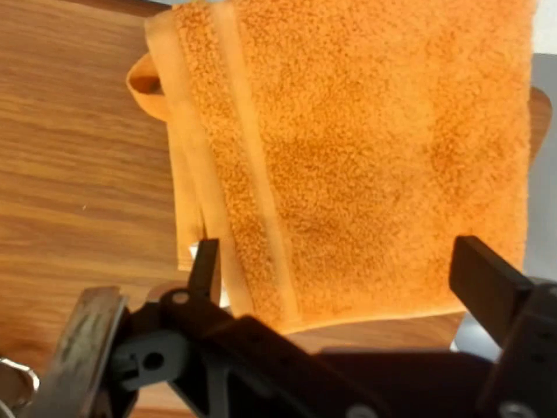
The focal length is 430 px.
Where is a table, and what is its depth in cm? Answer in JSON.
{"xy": [34, 144], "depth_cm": 22.0}
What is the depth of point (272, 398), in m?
0.078
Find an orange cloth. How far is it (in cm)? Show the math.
Pixel: (384, 174)
Endpoints: (172, 166), (528, 166)
Apparent span = 528 - 172 = 356 px
Real span ~ 15.8 cm
Depth = focal length * real span / apparent span = 430 * 15.8 / 356 = 19.1 cm
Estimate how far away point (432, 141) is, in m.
0.191
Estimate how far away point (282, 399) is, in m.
0.076
